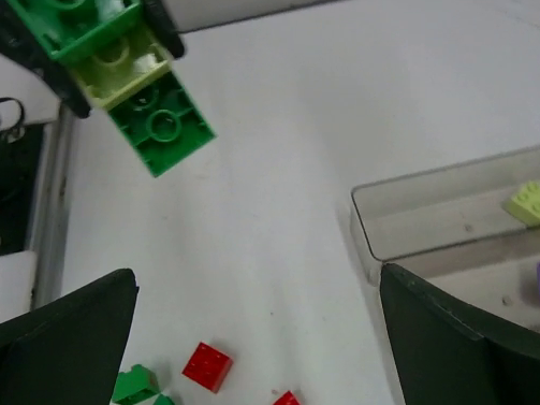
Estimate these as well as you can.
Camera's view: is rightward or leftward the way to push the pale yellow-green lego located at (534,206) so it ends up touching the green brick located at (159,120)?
leftward
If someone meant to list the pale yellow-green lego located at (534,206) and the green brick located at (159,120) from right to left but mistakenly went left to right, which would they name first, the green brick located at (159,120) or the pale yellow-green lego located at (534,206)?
the green brick
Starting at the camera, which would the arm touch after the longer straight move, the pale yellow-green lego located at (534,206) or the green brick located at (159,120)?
the pale yellow-green lego
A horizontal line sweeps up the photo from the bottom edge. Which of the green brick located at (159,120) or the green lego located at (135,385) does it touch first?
the green lego
